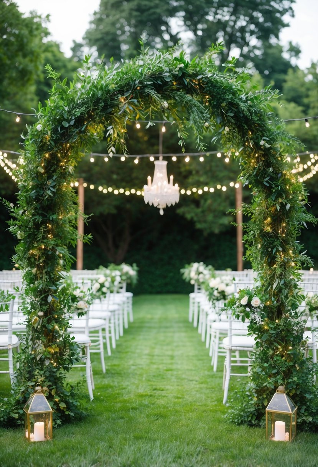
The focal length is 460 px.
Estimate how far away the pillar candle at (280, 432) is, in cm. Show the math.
Opposite edges: (280, 420), (279, 441)
True size ≈ 15.0 cm
Size in the image = √((280 − 279)² + (441 − 420)²) = 21 px
Depth = focal length × true size ÷ size in the image = 460 × 15.0 ÷ 21 = 328.6 cm
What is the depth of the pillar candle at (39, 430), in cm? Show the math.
Opposite edges: (39, 421), (39, 441)
True size ≈ 14.7 cm
Size in the image = 441 − 421 = 20 px
Depth = focal length × true size ÷ size in the image = 460 × 14.7 ÷ 20 = 338.1 cm
